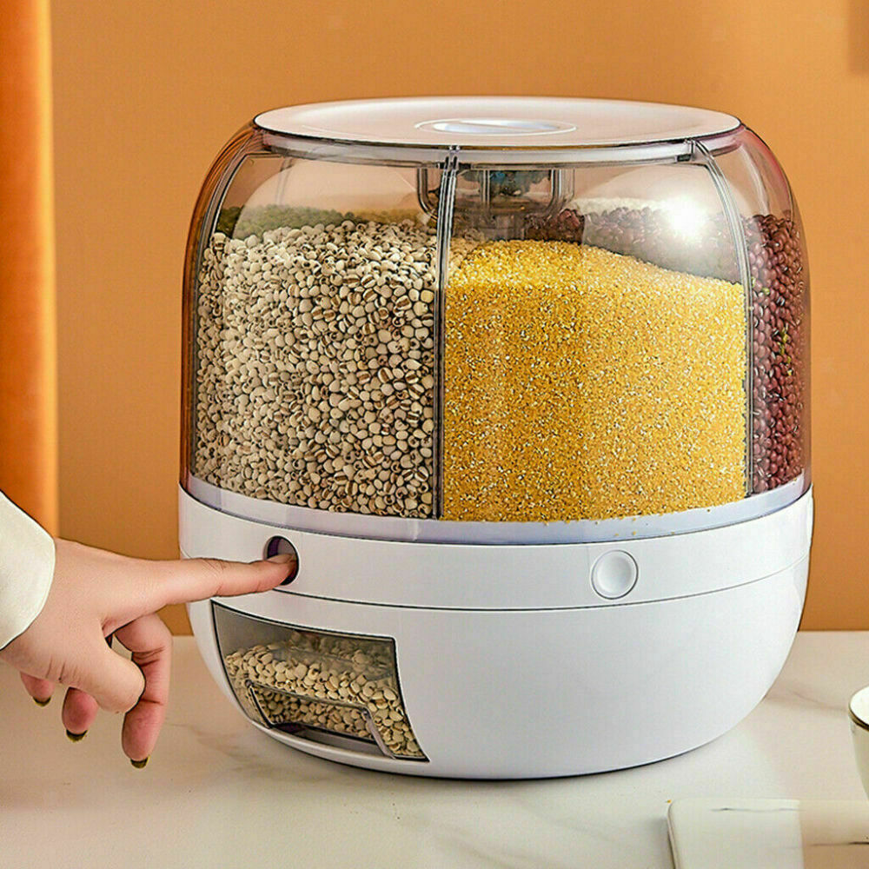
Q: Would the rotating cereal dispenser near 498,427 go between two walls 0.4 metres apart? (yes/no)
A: yes
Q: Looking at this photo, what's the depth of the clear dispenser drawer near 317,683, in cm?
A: The depth is 98.5 centimetres.
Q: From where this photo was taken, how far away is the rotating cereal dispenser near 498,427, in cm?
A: Close to 93.4 centimetres.
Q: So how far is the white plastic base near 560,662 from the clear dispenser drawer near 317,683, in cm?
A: It's about 11.6 centimetres.
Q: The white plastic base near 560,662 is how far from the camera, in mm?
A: Roughly 951 millimetres from the viewpoint.
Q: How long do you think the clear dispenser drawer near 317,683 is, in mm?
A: Maybe 113 millimetres.
